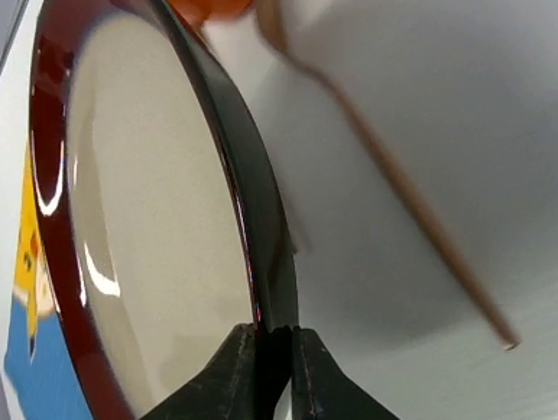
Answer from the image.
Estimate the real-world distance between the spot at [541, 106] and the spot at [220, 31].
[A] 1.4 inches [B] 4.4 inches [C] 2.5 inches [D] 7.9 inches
D
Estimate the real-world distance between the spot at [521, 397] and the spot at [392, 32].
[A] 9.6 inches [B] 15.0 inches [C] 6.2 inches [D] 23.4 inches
C
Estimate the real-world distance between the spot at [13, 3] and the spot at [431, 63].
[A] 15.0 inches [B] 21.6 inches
B
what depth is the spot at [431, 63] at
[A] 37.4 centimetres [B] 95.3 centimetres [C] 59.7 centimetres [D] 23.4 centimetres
D
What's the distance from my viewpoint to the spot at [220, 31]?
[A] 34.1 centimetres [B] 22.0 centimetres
A
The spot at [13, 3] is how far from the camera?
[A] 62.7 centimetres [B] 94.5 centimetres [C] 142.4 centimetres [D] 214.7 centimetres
A
